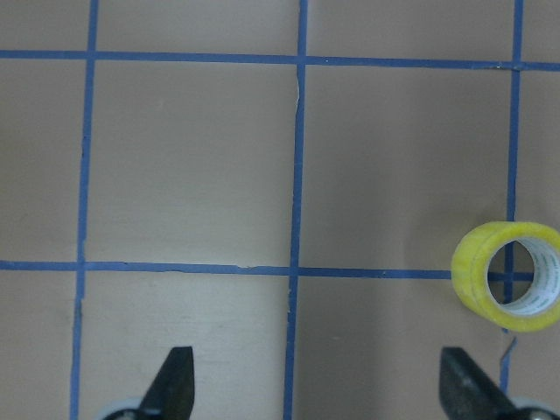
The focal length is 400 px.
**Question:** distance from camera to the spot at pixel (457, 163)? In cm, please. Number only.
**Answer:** 43.3

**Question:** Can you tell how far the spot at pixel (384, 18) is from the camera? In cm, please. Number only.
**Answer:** 42.8

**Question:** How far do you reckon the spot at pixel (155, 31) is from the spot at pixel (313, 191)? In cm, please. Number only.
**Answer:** 23.8

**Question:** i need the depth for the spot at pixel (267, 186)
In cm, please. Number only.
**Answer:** 43.1

